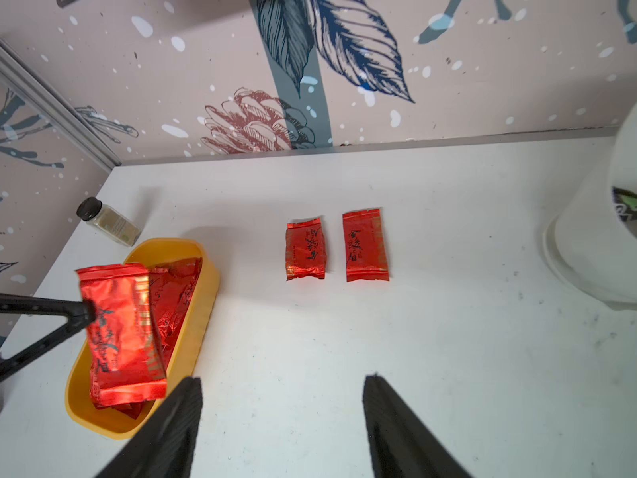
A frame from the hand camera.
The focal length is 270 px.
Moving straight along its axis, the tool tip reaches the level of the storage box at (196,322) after 21.9 cm.
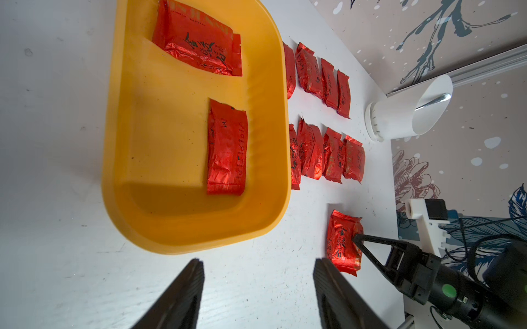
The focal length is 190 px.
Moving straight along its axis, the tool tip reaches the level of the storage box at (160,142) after 11.0 cm.
